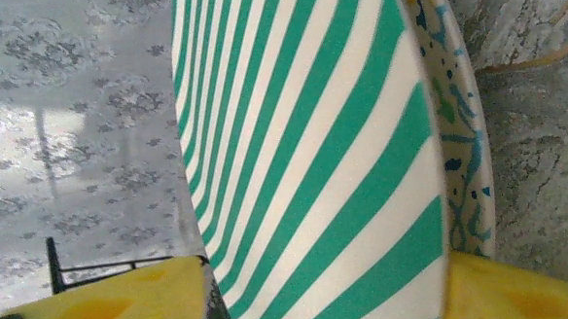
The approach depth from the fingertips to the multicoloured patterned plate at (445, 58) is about 0.02 m.
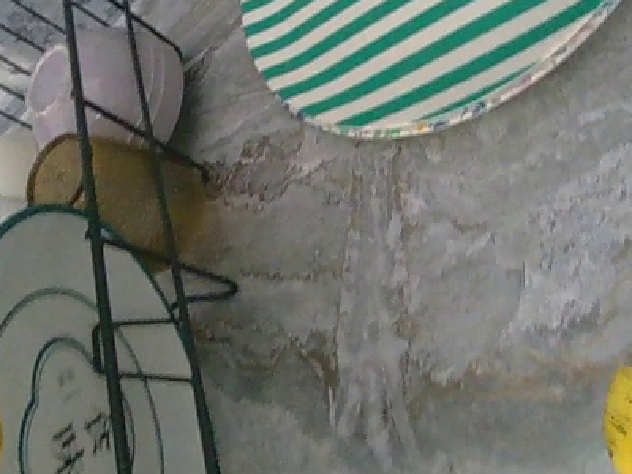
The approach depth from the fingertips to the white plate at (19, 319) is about 0.12 m.
